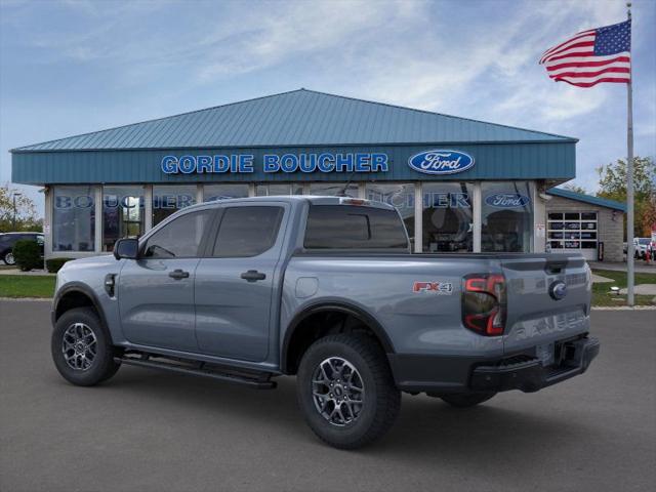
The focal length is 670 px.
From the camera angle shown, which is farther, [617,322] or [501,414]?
[617,322]

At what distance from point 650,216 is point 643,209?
6.27m

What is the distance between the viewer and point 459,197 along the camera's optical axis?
79.7 ft

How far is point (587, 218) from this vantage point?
3816cm

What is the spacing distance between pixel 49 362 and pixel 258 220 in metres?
4.05

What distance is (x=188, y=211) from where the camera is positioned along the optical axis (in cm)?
640

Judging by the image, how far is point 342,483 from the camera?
13.9ft

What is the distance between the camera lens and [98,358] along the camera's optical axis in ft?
22.4

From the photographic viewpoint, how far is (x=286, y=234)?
5.57 m

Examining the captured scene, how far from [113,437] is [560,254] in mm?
3728

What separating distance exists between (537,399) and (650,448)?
64.4 inches

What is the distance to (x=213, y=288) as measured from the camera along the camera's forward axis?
579 centimetres

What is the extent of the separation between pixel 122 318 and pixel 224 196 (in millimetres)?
19567

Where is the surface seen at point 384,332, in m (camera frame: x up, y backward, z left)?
(-0.61, -4.68, -0.40)

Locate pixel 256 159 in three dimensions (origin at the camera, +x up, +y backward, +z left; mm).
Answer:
(3183, -24578, 2618)

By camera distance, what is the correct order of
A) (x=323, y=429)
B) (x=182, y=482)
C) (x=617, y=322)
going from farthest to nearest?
(x=617, y=322)
(x=323, y=429)
(x=182, y=482)

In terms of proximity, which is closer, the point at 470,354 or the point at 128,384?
the point at 470,354

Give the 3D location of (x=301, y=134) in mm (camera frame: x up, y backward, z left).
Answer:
(4224, -25406, 993)

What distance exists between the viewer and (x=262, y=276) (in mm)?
5453

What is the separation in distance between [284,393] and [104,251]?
21338mm

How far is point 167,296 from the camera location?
6.20 meters

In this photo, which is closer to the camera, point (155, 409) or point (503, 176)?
point (155, 409)

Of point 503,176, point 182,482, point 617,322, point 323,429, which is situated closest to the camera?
point 182,482
